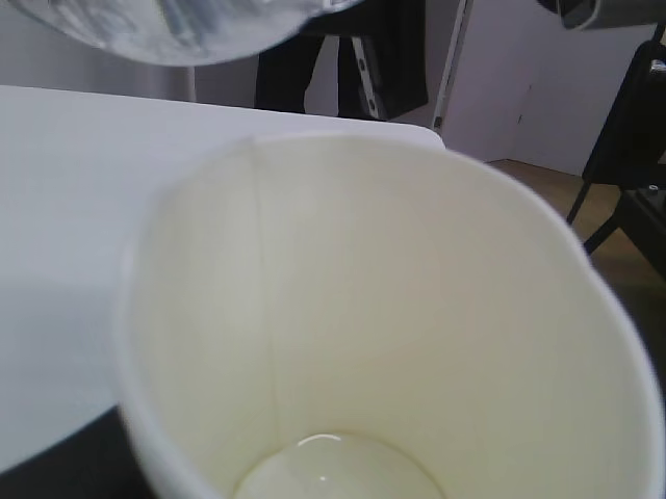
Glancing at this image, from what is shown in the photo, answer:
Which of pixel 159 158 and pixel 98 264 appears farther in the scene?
pixel 159 158

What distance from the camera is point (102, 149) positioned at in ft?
1.422

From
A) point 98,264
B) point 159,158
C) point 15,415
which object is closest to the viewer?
point 15,415

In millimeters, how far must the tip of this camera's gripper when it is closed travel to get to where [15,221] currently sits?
302

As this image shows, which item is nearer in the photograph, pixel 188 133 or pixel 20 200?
pixel 20 200

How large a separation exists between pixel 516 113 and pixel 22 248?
84.86 inches

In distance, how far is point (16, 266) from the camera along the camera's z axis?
0.300 meters

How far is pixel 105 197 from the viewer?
1.224 feet

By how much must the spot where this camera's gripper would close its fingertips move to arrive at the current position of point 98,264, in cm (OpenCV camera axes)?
(-14.3, -1.2, 18.8)

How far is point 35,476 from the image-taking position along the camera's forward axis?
67mm

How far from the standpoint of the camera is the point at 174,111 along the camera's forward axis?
517 mm

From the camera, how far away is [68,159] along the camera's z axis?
412mm

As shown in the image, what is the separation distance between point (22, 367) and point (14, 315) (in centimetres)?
3.9

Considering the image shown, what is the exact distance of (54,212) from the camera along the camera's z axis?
349 mm

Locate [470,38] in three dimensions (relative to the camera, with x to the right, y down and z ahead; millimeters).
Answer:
(518, -728, 1937)

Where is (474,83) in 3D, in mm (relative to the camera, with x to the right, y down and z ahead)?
(559, -591, 2042)

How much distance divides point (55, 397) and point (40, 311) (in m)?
0.062

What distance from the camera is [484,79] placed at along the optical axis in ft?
6.705

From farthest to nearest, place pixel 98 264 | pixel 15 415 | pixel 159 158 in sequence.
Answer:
pixel 159 158, pixel 98 264, pixel 15 415

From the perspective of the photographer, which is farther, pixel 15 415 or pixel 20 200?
pixel 20 200

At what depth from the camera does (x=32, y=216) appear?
0.343 m

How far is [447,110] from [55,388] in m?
2.020

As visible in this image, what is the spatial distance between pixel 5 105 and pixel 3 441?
387 mm

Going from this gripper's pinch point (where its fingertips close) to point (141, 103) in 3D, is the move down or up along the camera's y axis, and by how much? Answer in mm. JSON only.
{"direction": "up", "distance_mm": 163}

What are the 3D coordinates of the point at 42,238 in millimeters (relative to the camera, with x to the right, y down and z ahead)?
(-183, 4, 324)

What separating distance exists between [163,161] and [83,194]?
0.247 feet
